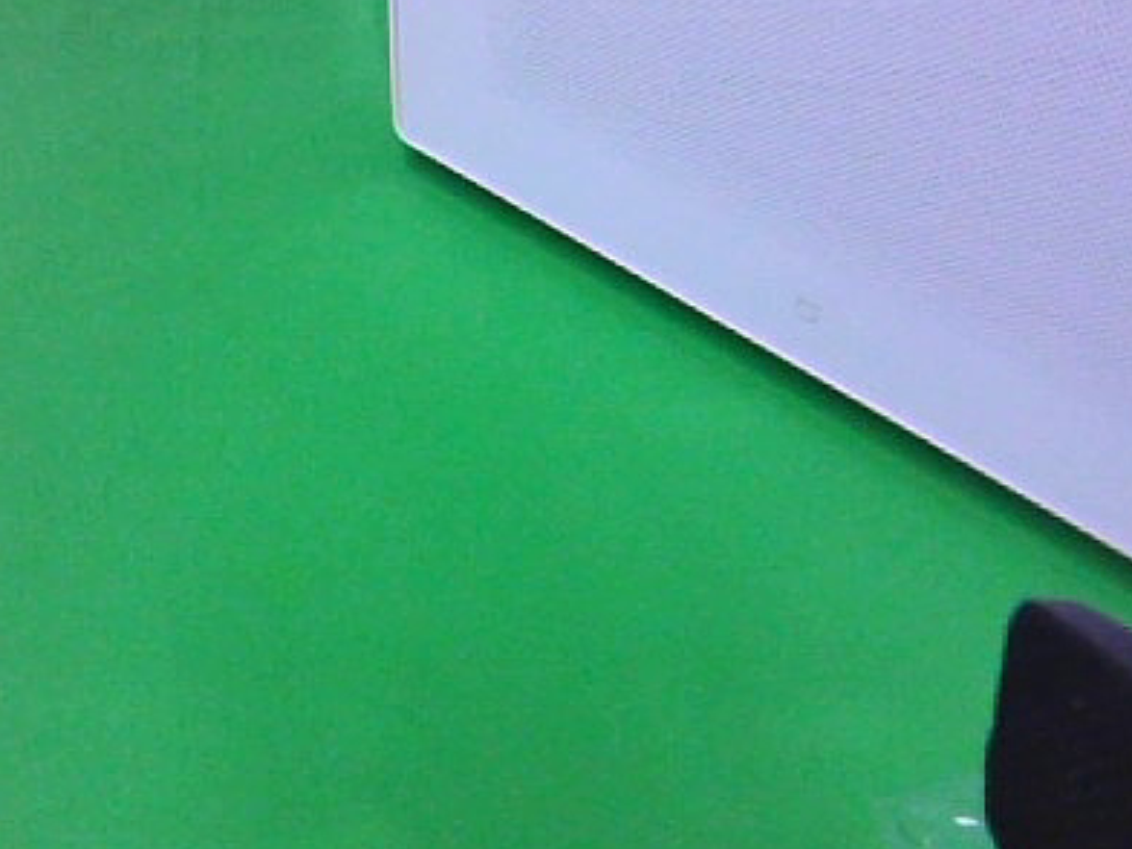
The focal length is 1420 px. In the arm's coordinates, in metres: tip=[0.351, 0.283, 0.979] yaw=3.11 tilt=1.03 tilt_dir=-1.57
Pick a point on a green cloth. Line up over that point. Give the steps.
Green cloth: pixel (402, 665)
Where the gripper would land: below the image
Gap right in the image ≈ -0.014 m
Gap up in the image ≈ 0.126 m
Image right, in the arm's axes = (cos(yaw), sin(yaw)) = (cos(3.11), sin(3.11)) = (-1.000, 0.032)
Image up, in the arm's axes = (-sin(yaw), cos(yaw)) = (-0.032, -1.000)
Move = gap right * image right + gap up * image up = -0.014 * (-1.000, 0.032) + 0.126 * (-0.032, -1.000) = (0.010, -0.126) m
Goal = tip + move = (0.351, 0.283) + (0.010, -0.126) = (0.361, 0.157) m
Distance to move = sqrt(0.010^2 + (-0.126)^2) = 0.126 m
Lined up to begin with (within 0.02 m)? 0.126 >= 0.02, so no
